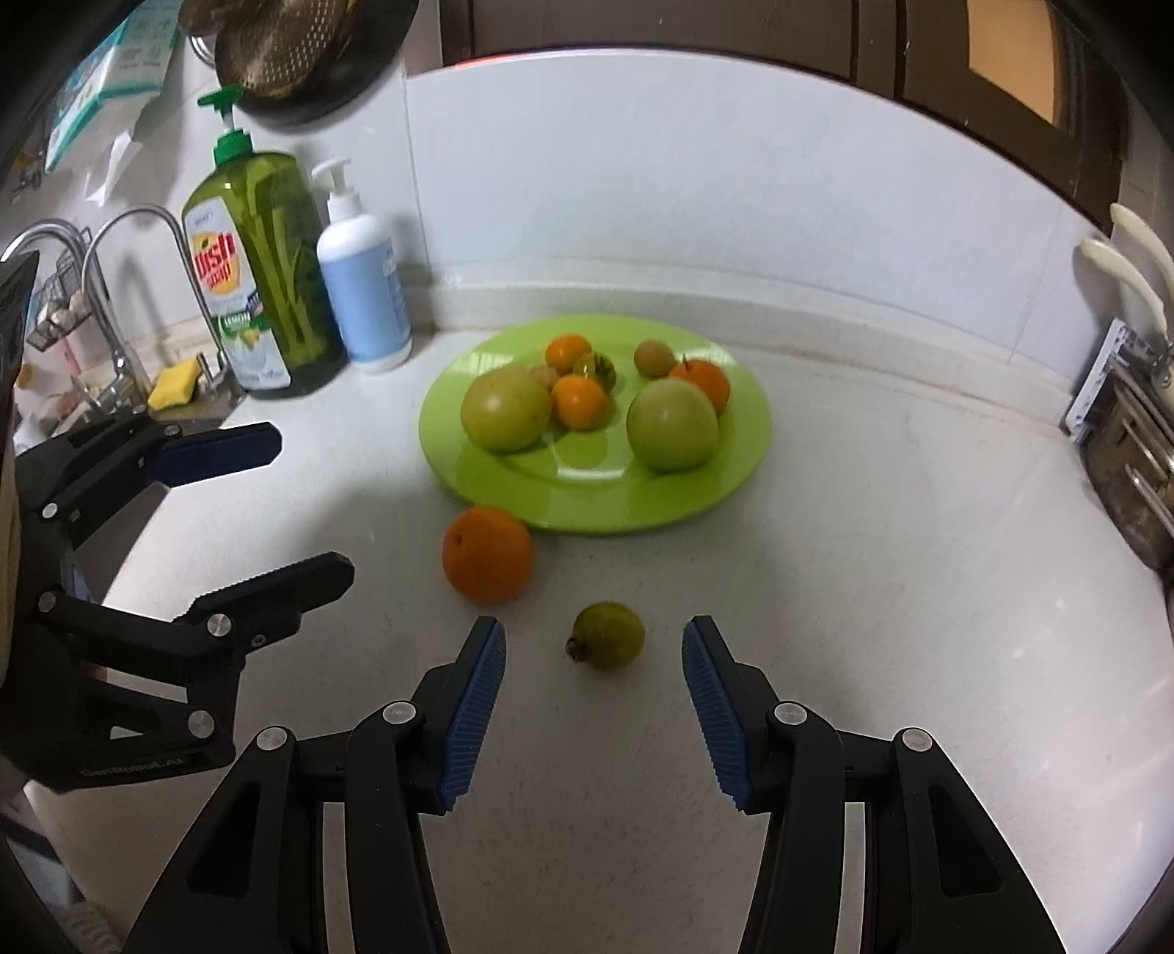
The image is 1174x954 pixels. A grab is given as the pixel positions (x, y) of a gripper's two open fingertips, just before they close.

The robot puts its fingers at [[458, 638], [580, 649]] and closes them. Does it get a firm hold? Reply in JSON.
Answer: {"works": false, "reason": "finger_hits_object"}

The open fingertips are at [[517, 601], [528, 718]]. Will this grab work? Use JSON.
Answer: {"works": false, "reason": "misses"}

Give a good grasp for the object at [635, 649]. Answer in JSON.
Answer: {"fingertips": [[545, 643], [666, 647]]}

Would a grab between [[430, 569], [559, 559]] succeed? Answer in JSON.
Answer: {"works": true}

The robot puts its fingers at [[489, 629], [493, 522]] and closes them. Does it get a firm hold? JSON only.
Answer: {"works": true}

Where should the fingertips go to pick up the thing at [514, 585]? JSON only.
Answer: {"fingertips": [[430, 594], [556, 550]]}

